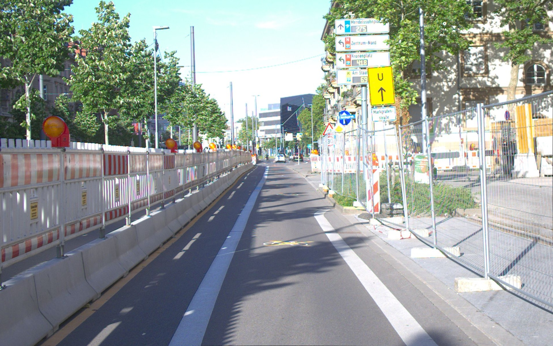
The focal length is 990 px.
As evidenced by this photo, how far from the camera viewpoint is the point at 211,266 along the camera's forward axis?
13.8m

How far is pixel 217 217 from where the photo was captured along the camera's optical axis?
2469 centimetres

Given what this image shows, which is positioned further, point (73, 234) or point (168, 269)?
point (168, 269)

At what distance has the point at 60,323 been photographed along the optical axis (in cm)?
840

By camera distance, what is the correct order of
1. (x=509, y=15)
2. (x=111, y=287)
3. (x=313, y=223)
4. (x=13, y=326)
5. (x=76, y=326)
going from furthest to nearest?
1. (x=509, y=15)
2. (x=313, y=223)
3. (x=111, y=287)
4. (x=76, y=326)
5. (x=13, y=326)

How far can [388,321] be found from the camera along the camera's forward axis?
366 inches

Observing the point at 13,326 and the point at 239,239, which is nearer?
the point at 13,326

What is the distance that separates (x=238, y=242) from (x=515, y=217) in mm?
6010

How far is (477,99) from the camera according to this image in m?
58.5

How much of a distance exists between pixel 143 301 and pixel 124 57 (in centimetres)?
2007

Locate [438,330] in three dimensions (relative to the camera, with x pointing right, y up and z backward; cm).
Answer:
(147, -144, -889)

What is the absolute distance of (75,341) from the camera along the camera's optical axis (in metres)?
8.25

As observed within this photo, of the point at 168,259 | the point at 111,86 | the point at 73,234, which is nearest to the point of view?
the point at 73,234

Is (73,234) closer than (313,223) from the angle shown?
Yes

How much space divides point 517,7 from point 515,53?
30.2ft

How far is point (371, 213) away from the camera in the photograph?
24618 millimetres

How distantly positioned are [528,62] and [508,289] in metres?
42.1

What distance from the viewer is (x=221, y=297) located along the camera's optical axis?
10.8 meters

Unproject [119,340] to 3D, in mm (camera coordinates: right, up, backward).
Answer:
(-1303, -1425, -8316)

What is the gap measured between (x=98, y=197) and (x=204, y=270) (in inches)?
115

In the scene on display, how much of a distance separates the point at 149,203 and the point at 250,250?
82.1 inches

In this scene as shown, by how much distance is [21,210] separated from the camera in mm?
7738

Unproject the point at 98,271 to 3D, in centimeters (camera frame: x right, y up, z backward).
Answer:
(-189, -108, -1058)
